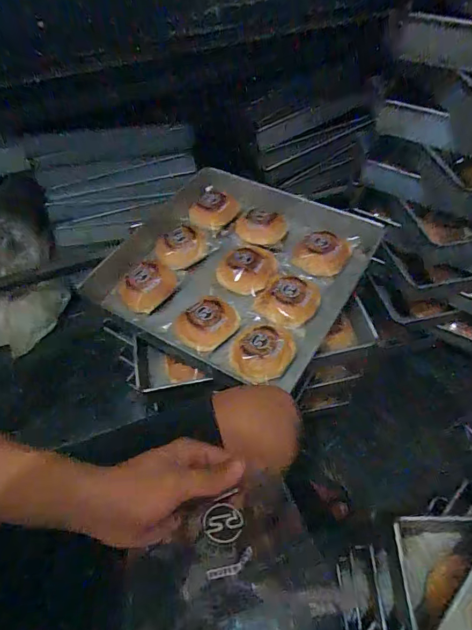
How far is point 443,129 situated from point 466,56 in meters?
0.109

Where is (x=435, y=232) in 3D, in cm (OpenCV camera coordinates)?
(40.0, -16.6, 79.4)

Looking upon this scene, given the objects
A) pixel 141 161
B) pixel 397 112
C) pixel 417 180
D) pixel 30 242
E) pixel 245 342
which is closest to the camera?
pixel 245 342

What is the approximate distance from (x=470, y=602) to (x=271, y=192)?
2.275ft

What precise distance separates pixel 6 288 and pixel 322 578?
1.014m

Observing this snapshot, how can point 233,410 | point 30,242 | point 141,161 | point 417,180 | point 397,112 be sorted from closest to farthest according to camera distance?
1. point 233,410
2. point 397,112
3. point 417,180
4. point 141,161
5. point 30,242

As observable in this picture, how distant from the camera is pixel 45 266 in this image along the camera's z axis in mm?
1087

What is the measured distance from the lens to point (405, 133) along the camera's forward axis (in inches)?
28.89

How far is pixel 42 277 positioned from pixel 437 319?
1.034m

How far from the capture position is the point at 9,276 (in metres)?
1.075

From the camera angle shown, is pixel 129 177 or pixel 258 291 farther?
pixel 129 177

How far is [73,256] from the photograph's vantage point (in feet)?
3.544

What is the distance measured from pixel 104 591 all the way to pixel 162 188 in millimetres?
842

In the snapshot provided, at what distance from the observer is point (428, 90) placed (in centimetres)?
67.3

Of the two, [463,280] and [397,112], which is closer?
[397,112]

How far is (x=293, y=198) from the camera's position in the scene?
81.8 cm

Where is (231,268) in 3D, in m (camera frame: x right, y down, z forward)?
(-0.008, -0.085, 0.724)

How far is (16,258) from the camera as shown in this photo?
3.515ft

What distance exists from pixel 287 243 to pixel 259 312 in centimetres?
17.1

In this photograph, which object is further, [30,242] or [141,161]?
[30,242]

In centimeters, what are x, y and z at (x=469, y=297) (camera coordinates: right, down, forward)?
(51.9, -3.9, 88.3)

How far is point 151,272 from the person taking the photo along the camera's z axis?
2.318 ft

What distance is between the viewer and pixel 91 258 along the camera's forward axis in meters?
1.078
